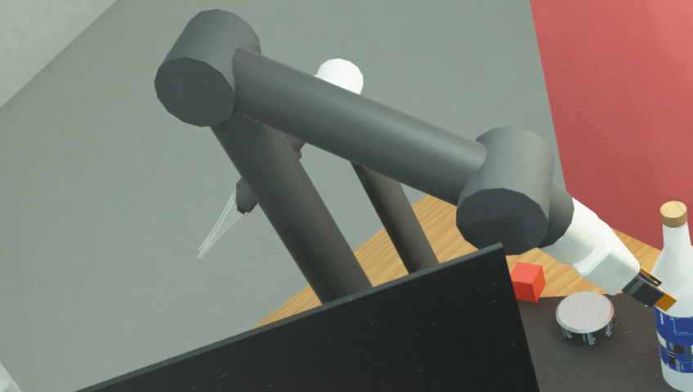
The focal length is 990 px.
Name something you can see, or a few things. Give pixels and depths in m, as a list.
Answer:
- bottle (681, 288): 1.238 m
- cube (528, 281): 1.541 m

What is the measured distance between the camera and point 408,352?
0.99m

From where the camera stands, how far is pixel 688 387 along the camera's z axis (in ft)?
4.42

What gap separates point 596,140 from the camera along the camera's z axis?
1939mm

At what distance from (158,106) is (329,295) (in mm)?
3218

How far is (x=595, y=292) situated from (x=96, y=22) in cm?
428.5

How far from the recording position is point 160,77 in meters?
1.09

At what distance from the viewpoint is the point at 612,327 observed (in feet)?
4.79

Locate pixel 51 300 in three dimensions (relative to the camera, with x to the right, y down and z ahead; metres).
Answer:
(-1.038, 0.367, 3.481)

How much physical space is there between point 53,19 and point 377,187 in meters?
4.16

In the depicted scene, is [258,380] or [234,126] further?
[234,126]

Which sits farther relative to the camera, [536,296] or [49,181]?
[49,181]

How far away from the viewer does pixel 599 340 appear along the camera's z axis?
1455 mm

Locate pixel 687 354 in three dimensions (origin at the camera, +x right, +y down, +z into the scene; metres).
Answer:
(0.451, 0.210, 1.305)

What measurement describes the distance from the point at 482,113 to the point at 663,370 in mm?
2307

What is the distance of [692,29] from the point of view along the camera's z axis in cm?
157.3

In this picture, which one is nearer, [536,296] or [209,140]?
[536,296]

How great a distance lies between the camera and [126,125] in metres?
4.31
